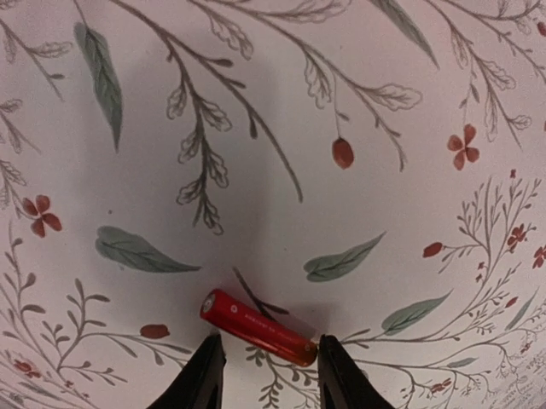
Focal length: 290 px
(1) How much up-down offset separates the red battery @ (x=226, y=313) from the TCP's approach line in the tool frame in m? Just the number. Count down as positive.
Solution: -0.023
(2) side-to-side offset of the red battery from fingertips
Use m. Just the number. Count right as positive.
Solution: -0.013
